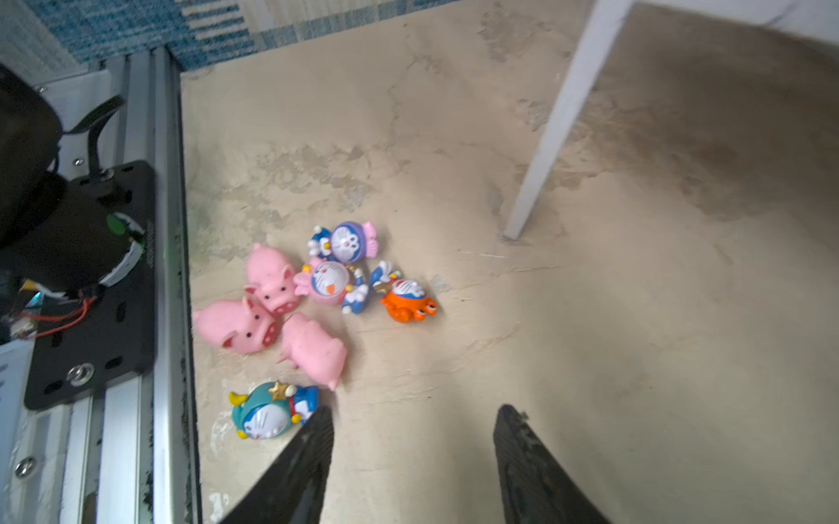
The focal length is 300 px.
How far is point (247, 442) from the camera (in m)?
0.181
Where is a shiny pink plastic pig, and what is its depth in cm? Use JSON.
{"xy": [234, 324], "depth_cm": 18.8}
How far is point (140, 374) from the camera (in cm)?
20.2
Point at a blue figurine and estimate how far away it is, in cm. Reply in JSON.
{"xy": [278, 405], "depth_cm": 16.6}
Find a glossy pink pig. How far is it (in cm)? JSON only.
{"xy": [269, 268], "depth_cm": 20.7}
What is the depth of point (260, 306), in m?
0.204
